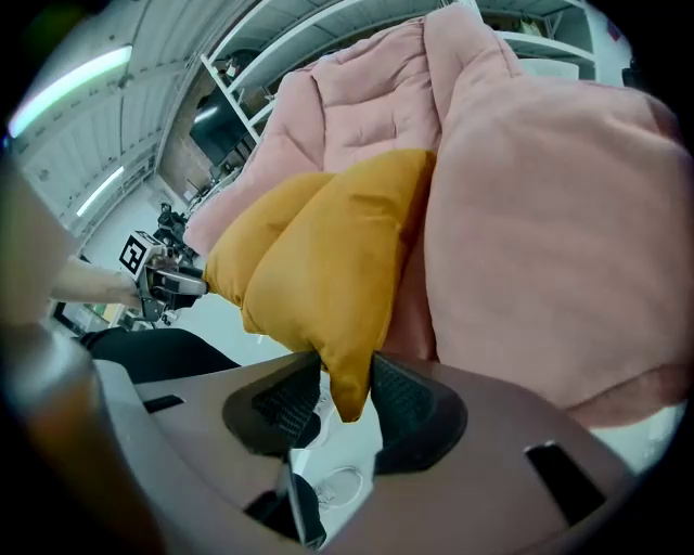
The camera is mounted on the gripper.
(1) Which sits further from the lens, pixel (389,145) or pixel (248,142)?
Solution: pixel (248,142)
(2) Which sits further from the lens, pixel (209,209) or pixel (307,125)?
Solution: pixel (307,125)
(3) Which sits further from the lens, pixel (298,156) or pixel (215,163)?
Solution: pixel (215,163)
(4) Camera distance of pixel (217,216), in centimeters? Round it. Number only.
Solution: 31
